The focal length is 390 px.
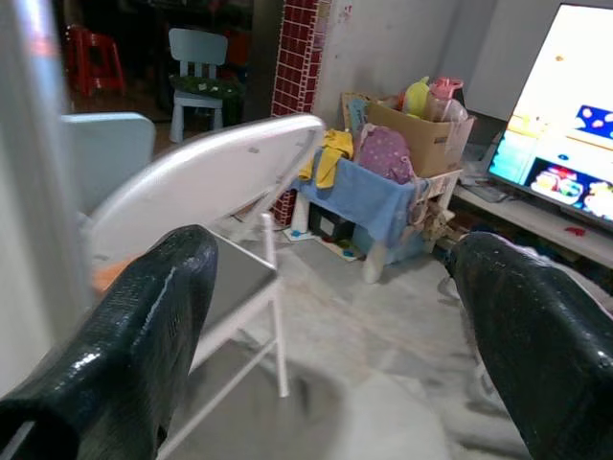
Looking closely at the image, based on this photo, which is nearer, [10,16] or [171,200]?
[10,16]

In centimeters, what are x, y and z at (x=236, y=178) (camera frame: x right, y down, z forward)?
(-9.1, -6.6, 50.5)

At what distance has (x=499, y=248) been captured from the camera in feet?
0.281

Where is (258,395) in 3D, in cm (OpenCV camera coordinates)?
(-12.0, 42.5, 97.8)

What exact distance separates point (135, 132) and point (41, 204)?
1.834ft

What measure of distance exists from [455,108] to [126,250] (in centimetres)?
116.8

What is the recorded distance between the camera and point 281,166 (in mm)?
599

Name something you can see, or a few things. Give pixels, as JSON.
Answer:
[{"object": "white folding chair", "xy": [206, 205]}]

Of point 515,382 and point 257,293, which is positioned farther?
point 257,293

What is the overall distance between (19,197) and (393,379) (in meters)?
1.036

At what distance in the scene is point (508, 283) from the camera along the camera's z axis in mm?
77

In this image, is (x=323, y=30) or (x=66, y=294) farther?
(x=323, y=30)

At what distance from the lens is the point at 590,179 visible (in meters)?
1.403

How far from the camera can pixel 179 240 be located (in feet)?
0.287

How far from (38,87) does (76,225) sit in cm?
11.4

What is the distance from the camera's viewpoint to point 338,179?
1381 mm

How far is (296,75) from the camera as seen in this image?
137.4 centimetres

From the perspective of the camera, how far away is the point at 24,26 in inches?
9.20
